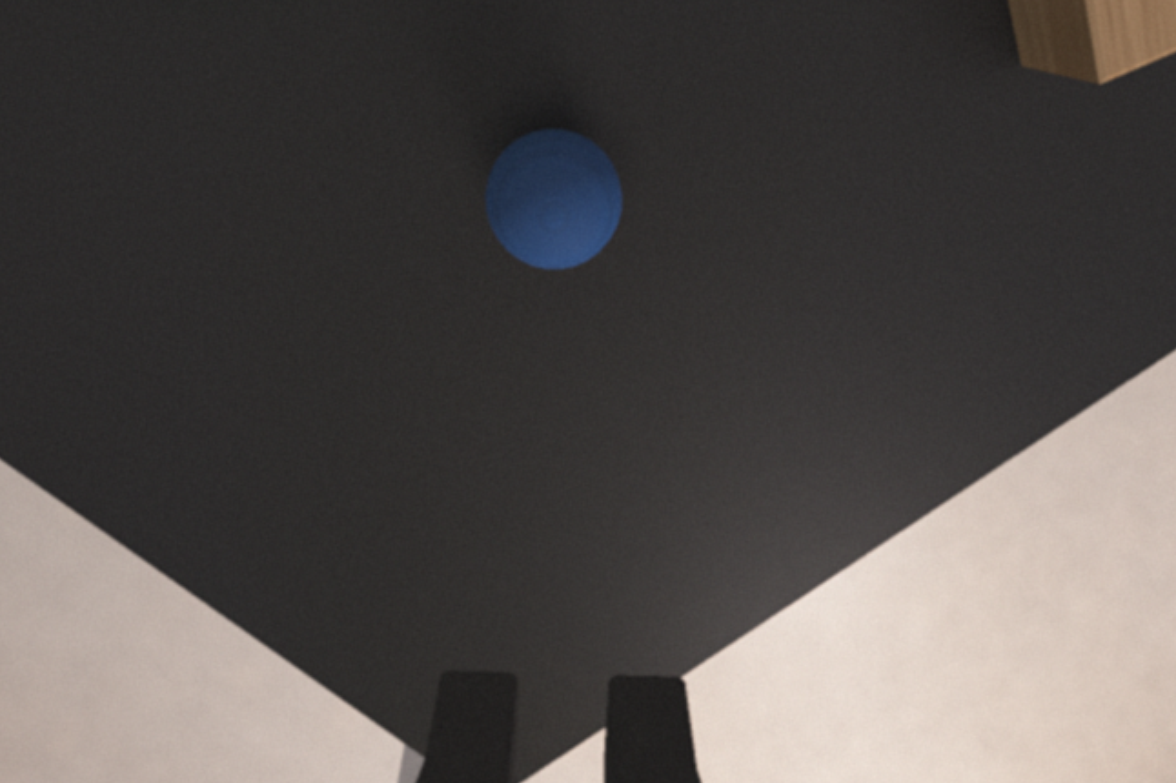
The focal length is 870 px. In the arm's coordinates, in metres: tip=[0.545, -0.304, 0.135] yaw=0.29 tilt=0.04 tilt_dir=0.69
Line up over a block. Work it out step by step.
Block: pixel (1127, 6)
Going straight down, the gripper lands at: (555, 268)
Offset right in the image: about 0.149 m
Offset up in the image: about 0.081 m
Image right, in the arm's axes = (cos(yaw), sin(yaw)) = (cos(0.29), sin(0.29)) = (0.958, 0.286)
Image up, in the arm's axes = (-sin(yaw), cos(yaw)) = (-0.286, 0.958)
Move = offset right * image right + offset up * image up = 0.149 * (0.958, 0.286) + 0.081 * (-0.286, 0.958) = (0.120, 0.120) m
New position = tip + move = (0.545, -0.304) + (0.120, 0.120) = (0.665, -0.184) m
Distance to move = sqrt(0.120^2 + 0.120^2) = 0.170 m
Already lined up (within 0.02 m)? 0.170 >= 0.02, so no
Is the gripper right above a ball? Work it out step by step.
Ball: pixel (554, 199)
Going straight down, the gripper lands at: (555, 268)
Offset right in the image: about -0.001 m
Offset up in the image: about 0.025 m
Image right, in the arm's axes = (cos(yaw), sin(yaw)) = (cos(0.29), sin(0.29)) = (0.958, 0.286)
Image up, in the arm's axes = (-sin(yaw), cos(yaw)) = (-0.286, 0.958)
Move = offset right * image right + offset up * image up = -0.001 * (0.958, 0.286) + 0.025 * (-0.286, 0.958) = (-0.008, 0.024) m
New position = tip + move = (0.545, -0.304) + (-0.008, 0.024) = (0.537, -0.280) m
Distance to move = sqrt((-0.008)^2 + 0.024^2) = 0.025 m
Lined up (within 0.02 m)? 0.025 >= 0.02, so no
